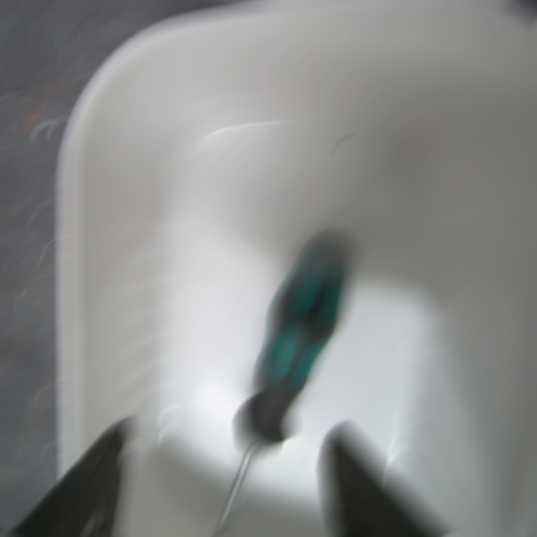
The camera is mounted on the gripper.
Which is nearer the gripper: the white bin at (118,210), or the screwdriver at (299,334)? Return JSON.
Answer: {"answer": "screwdriver"}
